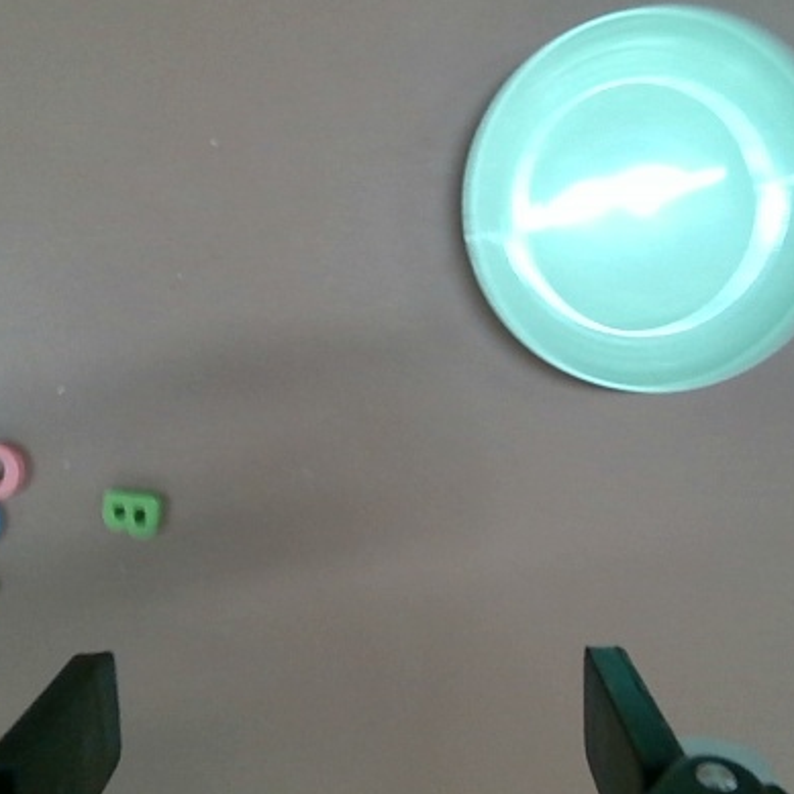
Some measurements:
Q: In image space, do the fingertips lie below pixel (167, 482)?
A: yes
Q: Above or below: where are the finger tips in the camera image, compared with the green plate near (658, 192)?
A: below
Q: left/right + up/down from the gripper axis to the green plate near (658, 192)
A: right: 15.3 cm / up: 12.7 cm
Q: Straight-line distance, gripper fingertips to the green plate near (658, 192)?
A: 34.6 cm
